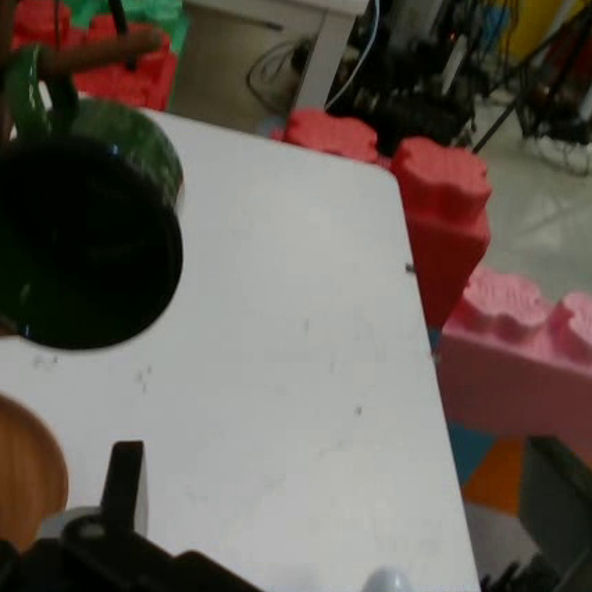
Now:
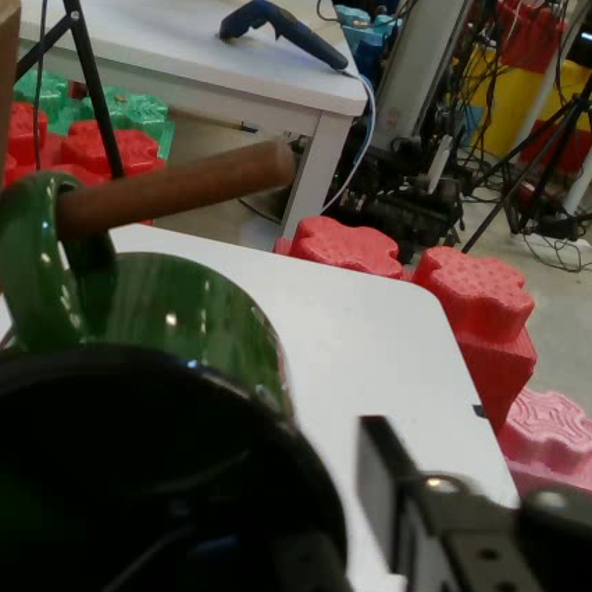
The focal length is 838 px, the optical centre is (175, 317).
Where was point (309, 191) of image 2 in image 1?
[313, 87]
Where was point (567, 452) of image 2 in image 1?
[516, 325]
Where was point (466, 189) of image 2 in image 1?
[484, 91]
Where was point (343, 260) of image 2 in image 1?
[325, 146]
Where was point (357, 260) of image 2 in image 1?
[337, 147]
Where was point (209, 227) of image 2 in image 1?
[228, 118]
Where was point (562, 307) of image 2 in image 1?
[563, 209]
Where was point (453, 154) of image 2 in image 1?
[470, 56]
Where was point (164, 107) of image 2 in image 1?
[179, 3]
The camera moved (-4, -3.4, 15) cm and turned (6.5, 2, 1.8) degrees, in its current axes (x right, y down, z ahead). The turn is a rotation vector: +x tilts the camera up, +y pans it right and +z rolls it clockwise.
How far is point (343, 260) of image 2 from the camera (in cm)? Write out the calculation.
In image 1: (325, 146)
Lens distortion: small
Without the rotation = (325, 146) rotated by (-6.5, -2, -1.8) degrees = (289, 240)
Shift in x = 289 - 343 = -54 px
Pixels from centre = 289 - 175 = 114 px
Depth = (focal length * move right - pixels from centre * move ahead) / shift = (838 * (-4) - 114 * 15) / (-54) = (-3352 - 1710) / (-54) = -5062 / (-54) = 93.7 cm
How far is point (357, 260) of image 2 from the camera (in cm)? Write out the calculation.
In image 1: (337, 147)
Lens distortion: small
Without the rotation = (337, 147) rotated by (-6.5, -2, -1.8) degrees = (301, 240)
Shift in x = 301 - 357 = -56 px
Pixels from centre = 301 - 175 = 126 px
Depth = (focal length * move right - pixels from centre * move ahead) / shift = (838 * (-4) - 126 * 15) / (-56) = (-3352 - 1890) / (-56) = -5242 / (-56) = 93.6 cm
